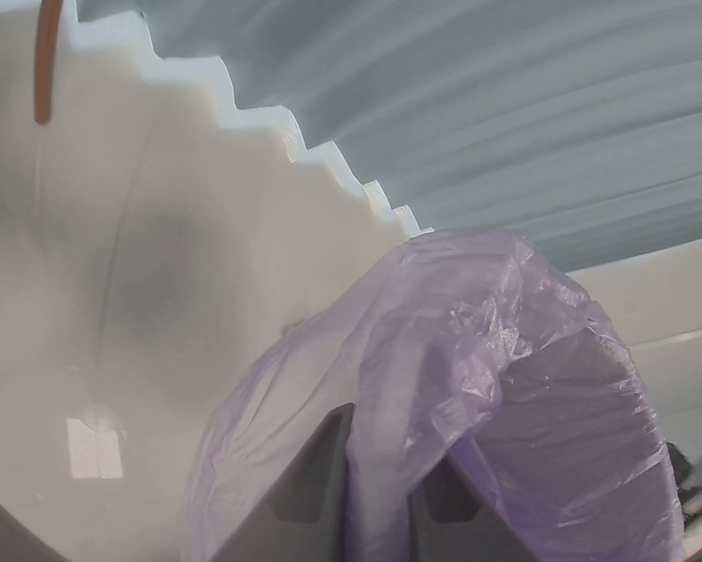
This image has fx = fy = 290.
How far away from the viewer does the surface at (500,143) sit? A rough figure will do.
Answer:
~0.73 m
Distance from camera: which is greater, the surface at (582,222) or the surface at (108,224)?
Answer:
the surface at (582,222)
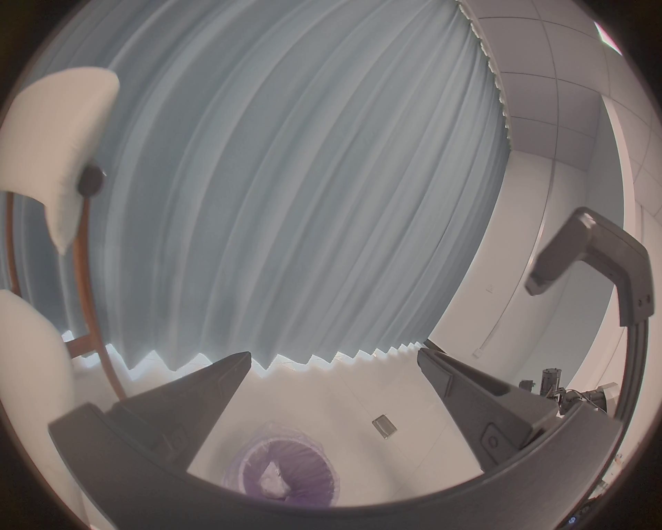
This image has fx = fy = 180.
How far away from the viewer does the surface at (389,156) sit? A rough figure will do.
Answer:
~0.62 m
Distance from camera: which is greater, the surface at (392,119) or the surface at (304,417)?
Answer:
the surface at (304,417)
